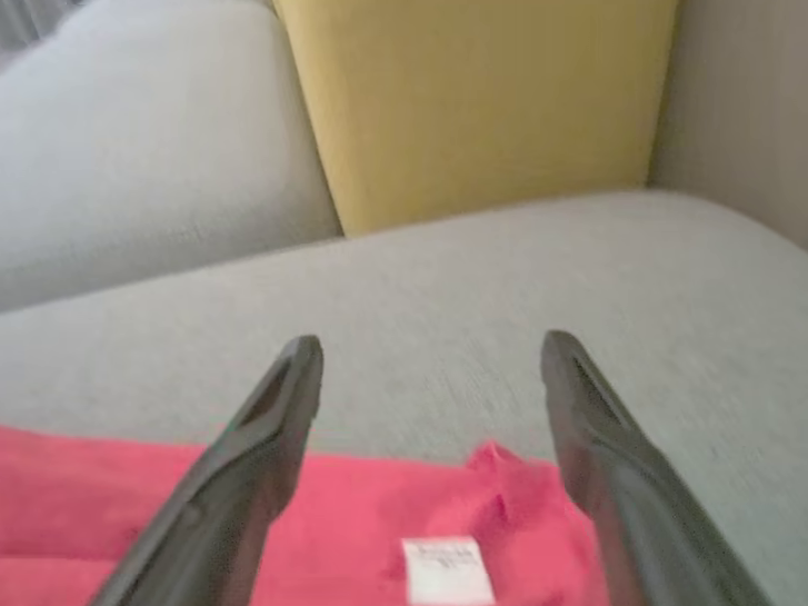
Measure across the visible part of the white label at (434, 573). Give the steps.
Physical size: about 2.6 cm
Endpoints: (406, 575), (486, 571)
Size in the image = sqrt((486 - 406)^2 + (575 - 571)^2) = 80 px
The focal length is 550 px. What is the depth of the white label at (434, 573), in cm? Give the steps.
Distance from the camera = focal length * physical size / size in the image = 550 * 2.6 / 80 = 17.9 cm
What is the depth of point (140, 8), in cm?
132.0
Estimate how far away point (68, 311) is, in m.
0.357
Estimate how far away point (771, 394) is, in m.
0.245
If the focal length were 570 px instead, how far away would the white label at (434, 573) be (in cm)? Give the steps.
Distance from the camera = focal length * physical size / size in the image = 570 * 2.6 / 80 = 18.5 cm
